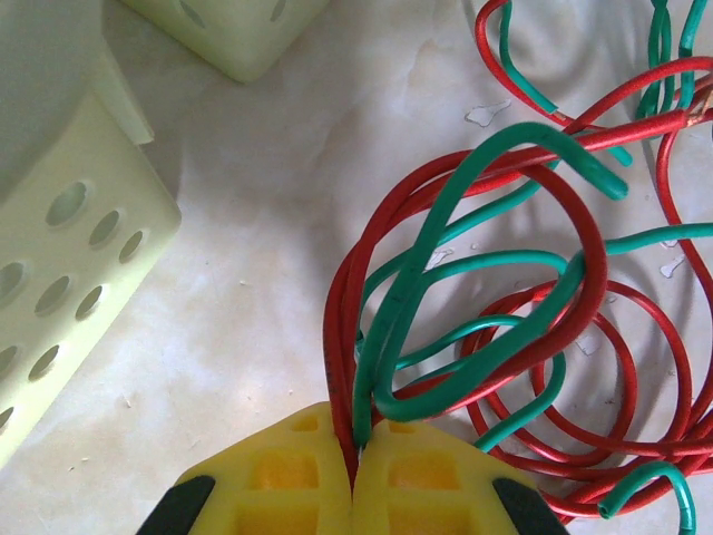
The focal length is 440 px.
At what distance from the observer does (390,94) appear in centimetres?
13.7

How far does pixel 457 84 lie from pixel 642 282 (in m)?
0.09

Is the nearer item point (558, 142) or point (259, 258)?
point (558, 142)

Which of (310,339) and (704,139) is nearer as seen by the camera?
(310,339)

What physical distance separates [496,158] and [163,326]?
0.303 feet

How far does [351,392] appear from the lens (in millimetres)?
78

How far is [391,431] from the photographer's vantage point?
7.9 centimetres

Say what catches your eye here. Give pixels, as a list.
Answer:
- cables [501,334]

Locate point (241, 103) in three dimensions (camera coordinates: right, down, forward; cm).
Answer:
(-3.2, -5.0, 13.0)

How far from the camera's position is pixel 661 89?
14.5cm

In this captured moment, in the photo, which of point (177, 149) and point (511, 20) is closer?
point (177, 149)

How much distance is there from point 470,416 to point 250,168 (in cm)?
9.4

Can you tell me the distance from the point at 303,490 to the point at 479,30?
14.1 cm

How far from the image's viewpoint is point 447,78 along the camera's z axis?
14.0 centimetres

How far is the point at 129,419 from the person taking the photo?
0.11 meters

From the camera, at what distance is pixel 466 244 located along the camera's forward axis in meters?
0.13

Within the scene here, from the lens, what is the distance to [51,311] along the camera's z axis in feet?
0.26

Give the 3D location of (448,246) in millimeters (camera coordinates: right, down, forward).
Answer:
(30, -7, 131)
